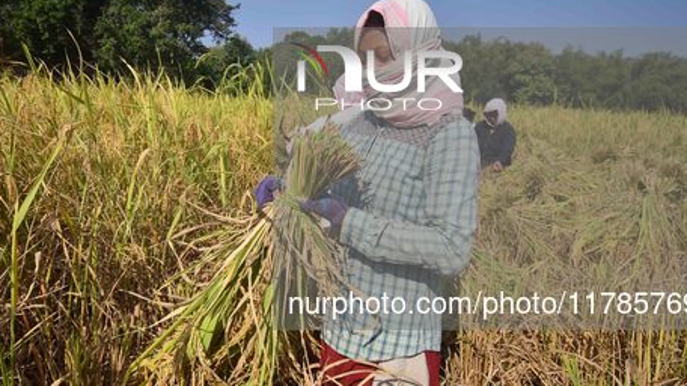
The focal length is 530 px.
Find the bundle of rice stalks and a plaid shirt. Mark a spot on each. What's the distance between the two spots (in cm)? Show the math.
Bundle of rice stalks: at (243, 333), depth ~ 131.0 cm
Plaid shirt: at (404, 231), depth ~ 121.3 cm
Gap in the image plane ~ 45.7 cm
Depth gap = 131.0 - 121.3 = 9.7 cm
Straight-line distance = sqrt(gap in the image plane**2 + depth gap**2) = sqrt(45.7**2 + 9.7**2) = 46.7 cm
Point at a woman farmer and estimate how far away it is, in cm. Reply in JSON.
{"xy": [396, 234], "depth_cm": 121.2}
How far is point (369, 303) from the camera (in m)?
1.277
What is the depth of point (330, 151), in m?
1.234
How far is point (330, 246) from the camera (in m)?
1.266
